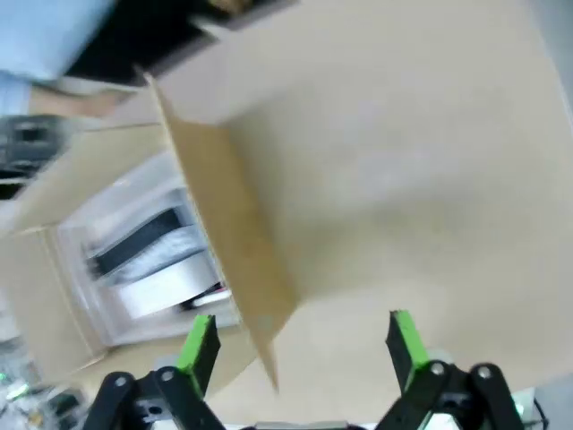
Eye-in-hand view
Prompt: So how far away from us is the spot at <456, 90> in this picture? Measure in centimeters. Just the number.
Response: 28.9

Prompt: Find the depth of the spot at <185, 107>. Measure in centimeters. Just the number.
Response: 42.6

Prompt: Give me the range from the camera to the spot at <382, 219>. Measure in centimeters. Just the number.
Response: 35.1

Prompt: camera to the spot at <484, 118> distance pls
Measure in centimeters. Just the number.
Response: 28.4

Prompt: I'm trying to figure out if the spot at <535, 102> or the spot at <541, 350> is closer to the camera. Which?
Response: spot at <535, 102>

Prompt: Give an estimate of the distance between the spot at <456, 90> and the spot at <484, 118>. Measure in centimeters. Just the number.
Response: 4.2

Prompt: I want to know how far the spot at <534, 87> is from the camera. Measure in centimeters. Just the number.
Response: 25.0

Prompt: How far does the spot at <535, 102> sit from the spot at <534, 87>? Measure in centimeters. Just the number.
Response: 1.7

